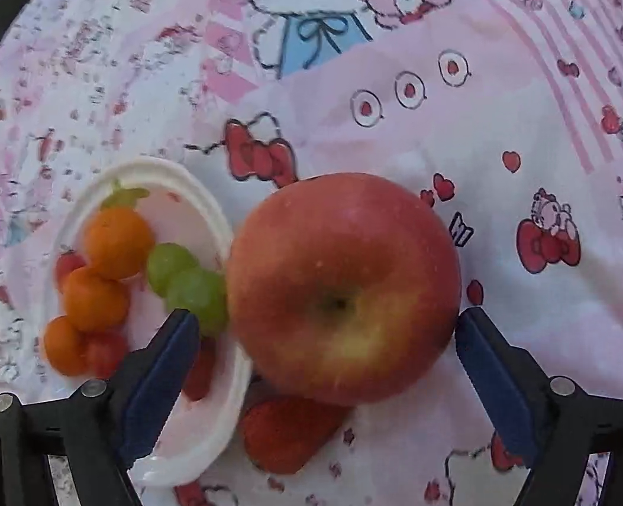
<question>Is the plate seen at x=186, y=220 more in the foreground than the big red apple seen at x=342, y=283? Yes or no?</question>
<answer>no</answer>
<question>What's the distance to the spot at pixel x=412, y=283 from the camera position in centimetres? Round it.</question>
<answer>roughly 10 cm</answer>
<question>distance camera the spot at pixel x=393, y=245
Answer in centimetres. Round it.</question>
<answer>roughly 10 cm</answer>
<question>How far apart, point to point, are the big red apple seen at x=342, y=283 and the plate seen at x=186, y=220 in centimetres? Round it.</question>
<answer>roughly 12 cm</answer>
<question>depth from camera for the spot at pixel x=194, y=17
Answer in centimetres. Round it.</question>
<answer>roughly 22 cm</answer>
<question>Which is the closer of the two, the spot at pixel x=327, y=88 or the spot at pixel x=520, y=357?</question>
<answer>the spot at pixel x=520, y=357</answer>
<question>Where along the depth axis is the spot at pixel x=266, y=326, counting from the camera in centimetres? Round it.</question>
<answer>roughly 11 cm</answer>
